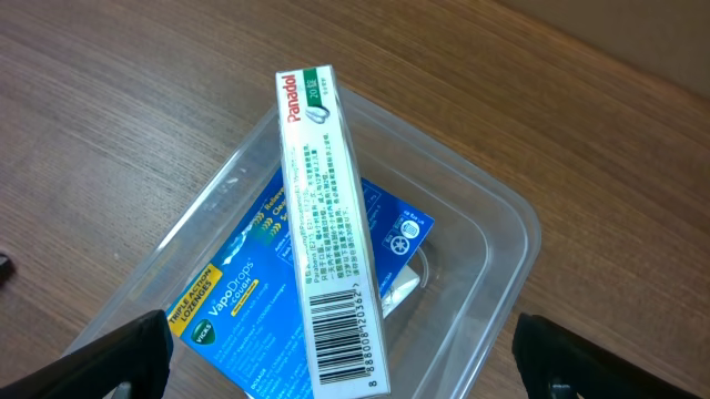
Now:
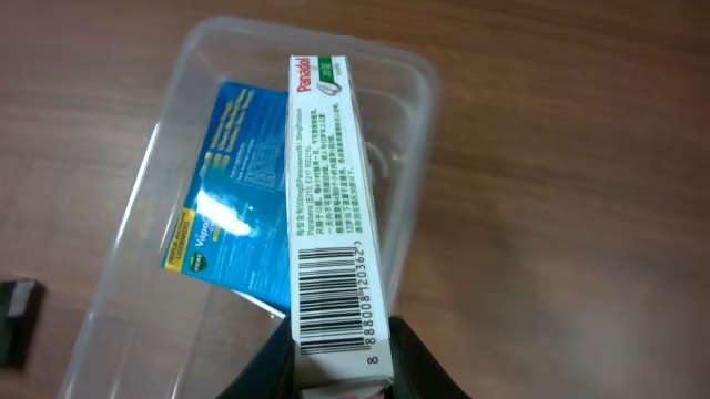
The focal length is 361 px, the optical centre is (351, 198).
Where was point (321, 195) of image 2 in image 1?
moved
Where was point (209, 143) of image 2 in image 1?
[263, 203]
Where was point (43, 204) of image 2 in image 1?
[56, 179]
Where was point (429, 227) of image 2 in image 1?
hidden
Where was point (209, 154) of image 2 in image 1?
[260, 215]
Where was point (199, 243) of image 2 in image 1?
[213, 311]
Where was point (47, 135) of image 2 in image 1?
[91, 110]
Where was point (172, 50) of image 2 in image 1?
[250, 72]
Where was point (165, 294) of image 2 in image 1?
hidden
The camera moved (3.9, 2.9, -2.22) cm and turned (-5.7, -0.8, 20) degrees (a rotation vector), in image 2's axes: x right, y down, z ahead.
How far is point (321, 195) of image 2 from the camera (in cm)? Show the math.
Match in image 1: it moved, so can't triangulate
Estimated depth ≈ 10.0 cm
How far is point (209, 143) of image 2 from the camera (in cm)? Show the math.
Match in image 1: (263, 203)
Lens distortion: small
With the camera's turn undone = (263, 203) rotated by (5.7, 0.8, -20) degrees = (269, 197)
Disparity in x = 269 − 209 = 60 px
Pixels from centre = 269 − 351 = -82 px
Depth = (focal length × move right − pixels from centre × move ahead) / disparity = (361 × 3.9 − (-82) × (-2.22)) / 60 = (1407.9 − 182.04) / 60 = 1225.86 / 60 = 20.4 cm
